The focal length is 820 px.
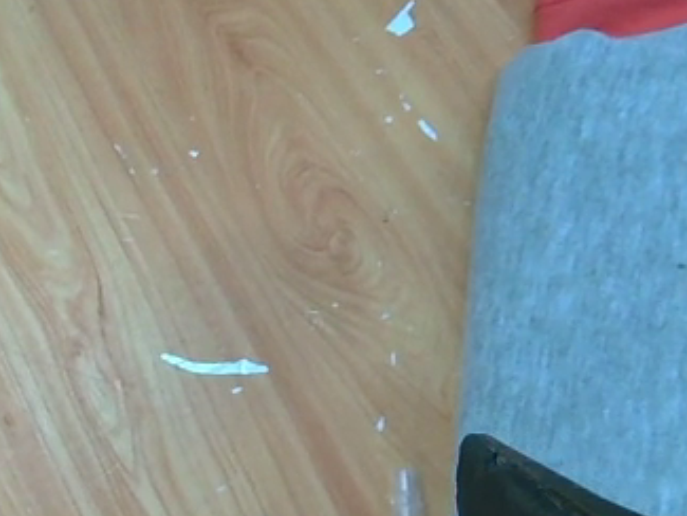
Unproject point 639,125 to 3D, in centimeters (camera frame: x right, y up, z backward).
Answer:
(8.3, 3.7, -25.3)

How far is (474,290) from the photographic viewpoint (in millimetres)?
253

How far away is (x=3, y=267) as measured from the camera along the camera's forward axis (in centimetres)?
26.1

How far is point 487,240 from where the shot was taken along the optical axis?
0.26m

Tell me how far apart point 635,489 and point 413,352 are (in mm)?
74

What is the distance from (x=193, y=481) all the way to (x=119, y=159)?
4.37 inches

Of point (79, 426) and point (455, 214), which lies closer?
point (79, 426)

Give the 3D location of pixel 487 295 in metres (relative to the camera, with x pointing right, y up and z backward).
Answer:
(0.041, -0.011, -0.248)

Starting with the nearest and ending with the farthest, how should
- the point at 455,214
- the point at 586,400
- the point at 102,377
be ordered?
1. the point at 586,400
2. the point at 102,377
3. the point at 455,214

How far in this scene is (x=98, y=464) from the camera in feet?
0.80

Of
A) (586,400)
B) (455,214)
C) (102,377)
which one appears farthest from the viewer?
(455,214)

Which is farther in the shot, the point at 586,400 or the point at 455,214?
the point at 455,214

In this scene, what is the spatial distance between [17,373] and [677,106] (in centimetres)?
21.2

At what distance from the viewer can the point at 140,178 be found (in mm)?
275

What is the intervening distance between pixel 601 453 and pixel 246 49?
0.17 meters

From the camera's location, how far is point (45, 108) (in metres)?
0.28

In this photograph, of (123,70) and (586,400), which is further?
(123,70)

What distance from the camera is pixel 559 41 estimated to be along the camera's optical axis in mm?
267

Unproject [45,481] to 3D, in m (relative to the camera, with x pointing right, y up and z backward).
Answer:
(-0.092, -0.069, -0.240)

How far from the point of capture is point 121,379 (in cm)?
25.2

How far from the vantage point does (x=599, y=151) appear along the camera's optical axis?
25.2 cm

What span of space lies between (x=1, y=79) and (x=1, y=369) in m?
0.10

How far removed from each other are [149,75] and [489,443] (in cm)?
19.7
